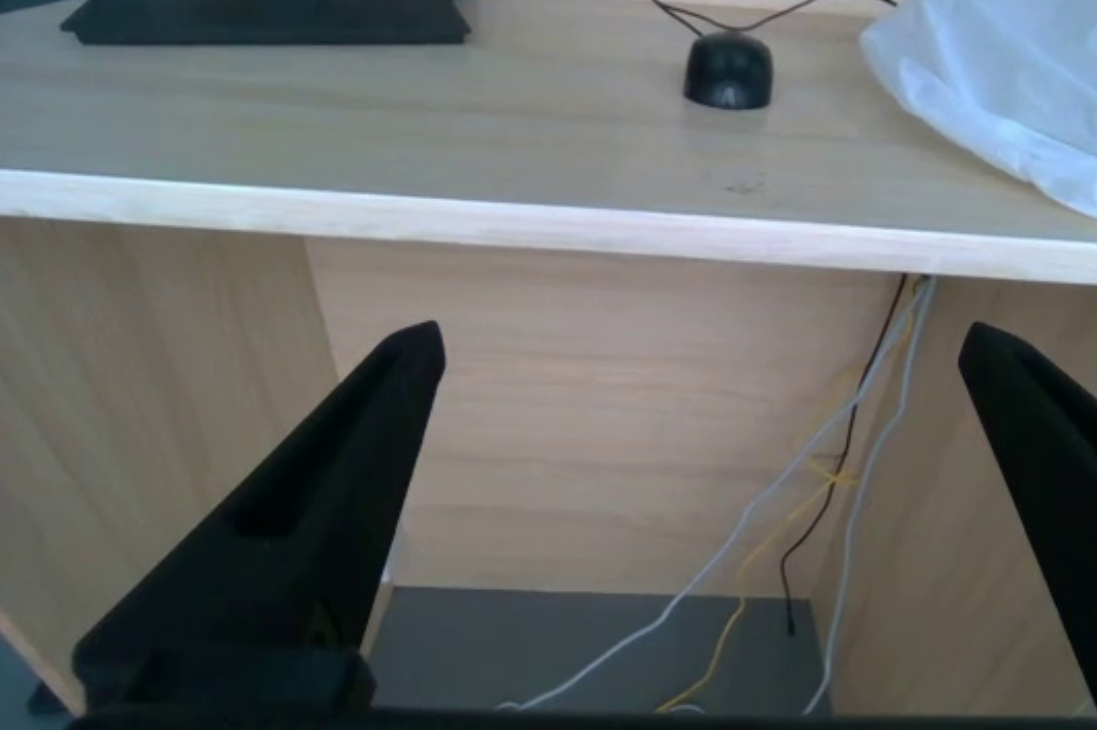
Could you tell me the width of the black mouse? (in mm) 48 millimetres
